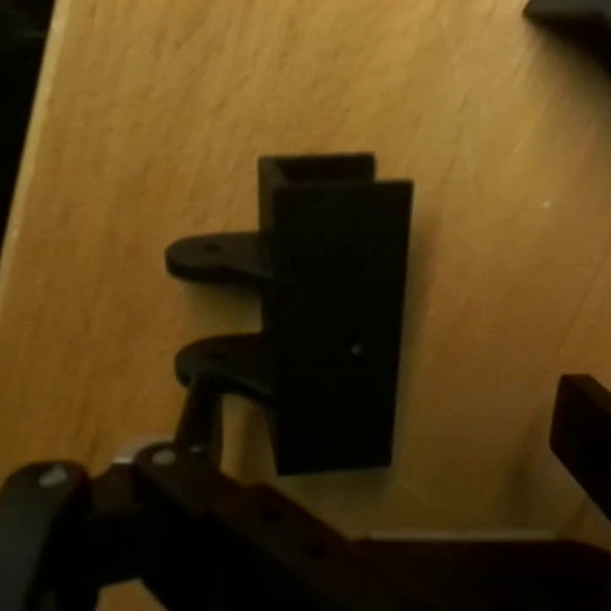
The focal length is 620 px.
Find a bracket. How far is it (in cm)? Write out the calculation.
Pixel: (339, 322)
Edges: (272, 441), (294, 156)
Size in pixels = sqrt((294 - 272)^2 + (441 - 156)^2) = 286 px
Physical size ≈ 7.3 cm
Distance = focal length * physical size / size in pixels = 620 * 7.3 / 286 = 15.8 cm
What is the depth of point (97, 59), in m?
0.151
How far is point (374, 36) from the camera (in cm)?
15.6
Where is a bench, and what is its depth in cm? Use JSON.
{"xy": [135, 170], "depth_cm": 16.3}
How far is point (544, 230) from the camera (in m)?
0.184
